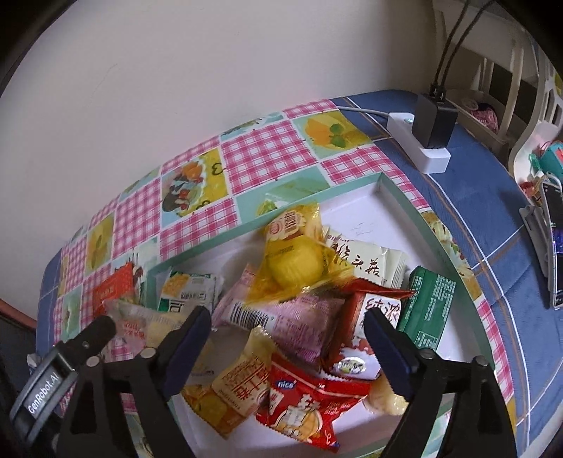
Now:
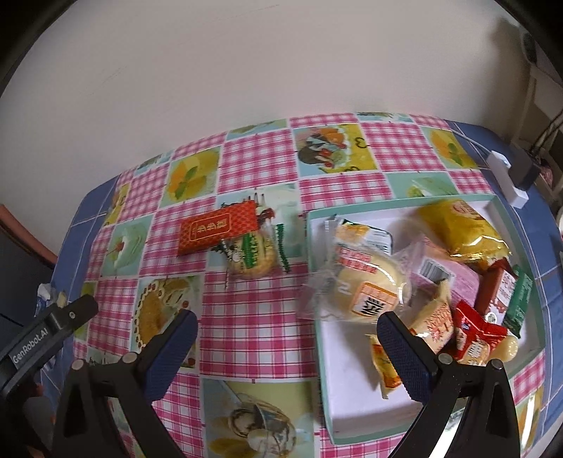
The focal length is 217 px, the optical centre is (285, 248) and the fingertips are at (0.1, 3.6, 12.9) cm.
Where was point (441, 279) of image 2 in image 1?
[254, 326]
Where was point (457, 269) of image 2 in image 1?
[279, 309]
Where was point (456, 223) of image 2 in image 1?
[268, 251]
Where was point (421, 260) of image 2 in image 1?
[230, 305]
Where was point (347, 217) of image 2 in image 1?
[179, 267]
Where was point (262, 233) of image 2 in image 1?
[135, 292]
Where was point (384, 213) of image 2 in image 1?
[224, 248]
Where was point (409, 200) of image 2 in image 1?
[248, 223]
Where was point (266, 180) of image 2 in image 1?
[140, 238]
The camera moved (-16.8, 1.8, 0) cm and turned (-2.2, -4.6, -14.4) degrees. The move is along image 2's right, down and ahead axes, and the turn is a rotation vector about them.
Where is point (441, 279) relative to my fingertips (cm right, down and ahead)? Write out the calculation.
In image 1: (254, 326)
Lens distortion: too large to triangulate
Depth by eye ≈ 16.1 cm
Right of the camera ≈ 14.4 cm
Down from the camera ≈ 2.9 cm
From the fingertips = (right, down, depth) - fingertips = (14.4, 2.9, 16.1) - (0.1, 3.6, 12.9) = (14.3, -0.7, 3.2) cm
Would closing now pinch that exact spot? no
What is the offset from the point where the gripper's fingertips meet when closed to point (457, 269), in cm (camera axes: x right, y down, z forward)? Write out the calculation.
In image 1: (279, 309)
Lens distortion: too large to triangulate
Depth by eye ≈ 15.9 cm
Right of the camera ≈ 16.6 cm
Down from the camera ≈ 2.1 cm
From the fingertips = (right, down, depth) - fingertips = (16.6, 2.1, 15.9) - (0.1, 3.6, 12.9) = (16.5, -1.5, 3.0) cm
Would closing now pinch that exact spot? no
